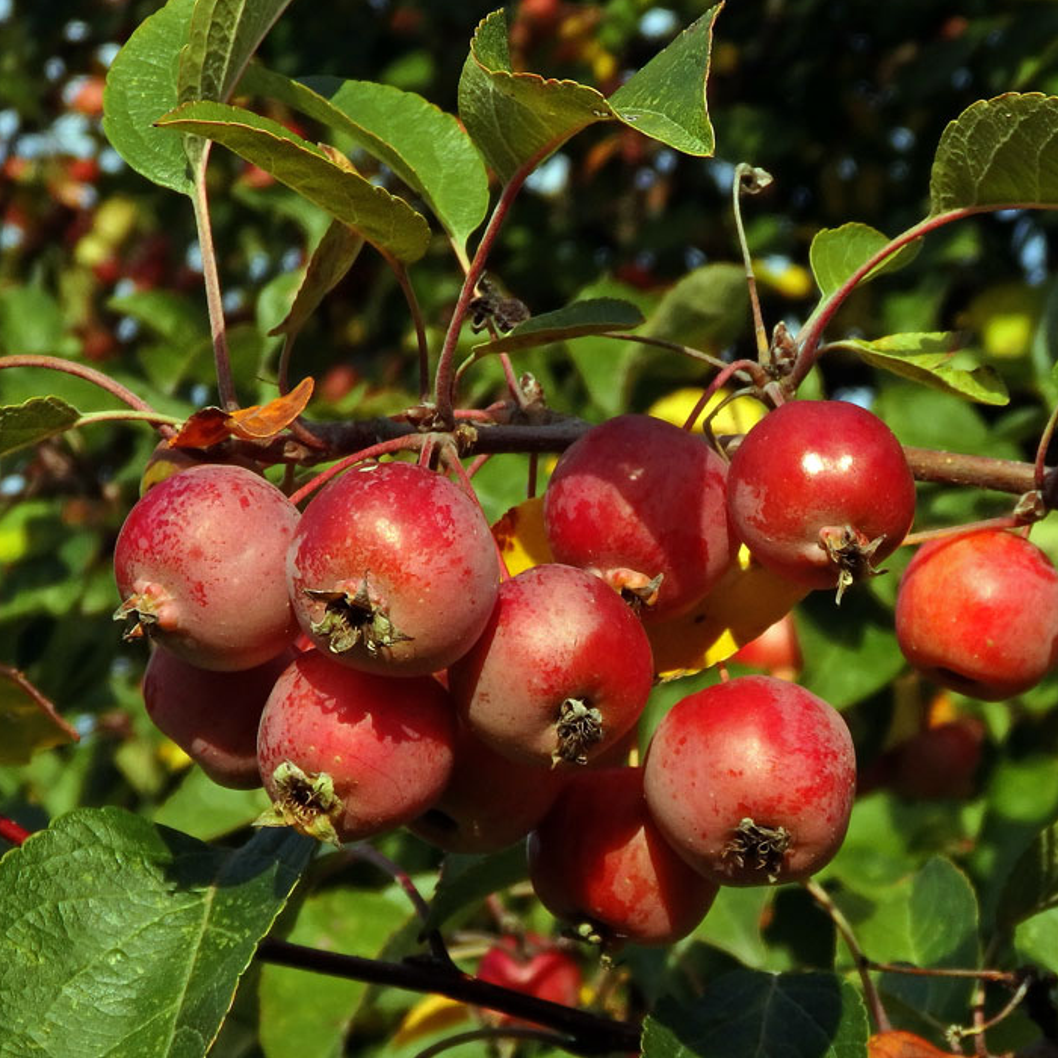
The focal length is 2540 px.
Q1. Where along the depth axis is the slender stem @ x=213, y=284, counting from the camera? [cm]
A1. 38.0 cm

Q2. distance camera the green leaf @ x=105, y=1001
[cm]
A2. 33.6 cm

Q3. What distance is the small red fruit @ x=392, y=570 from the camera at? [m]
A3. 0.309 m

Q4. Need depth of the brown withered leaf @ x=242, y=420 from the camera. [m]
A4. 0.337 m

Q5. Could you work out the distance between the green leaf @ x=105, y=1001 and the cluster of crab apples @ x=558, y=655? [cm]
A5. 7.7 cm

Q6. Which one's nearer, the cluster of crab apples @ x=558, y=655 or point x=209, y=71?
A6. the cluster of crab apples @ x=558, y=655

